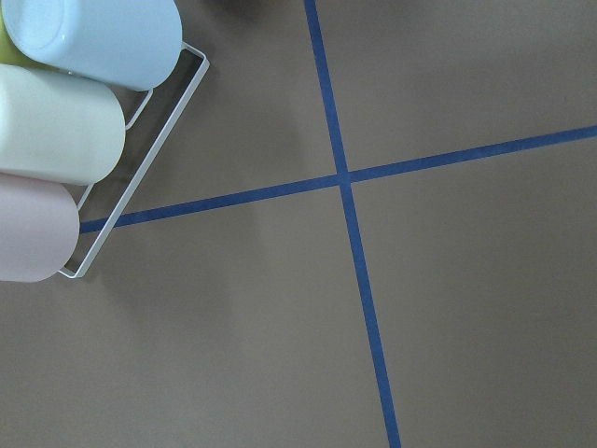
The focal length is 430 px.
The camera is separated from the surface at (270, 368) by 380mm.
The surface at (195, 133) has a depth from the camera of 390mm.
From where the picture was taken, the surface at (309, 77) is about 389mm away.
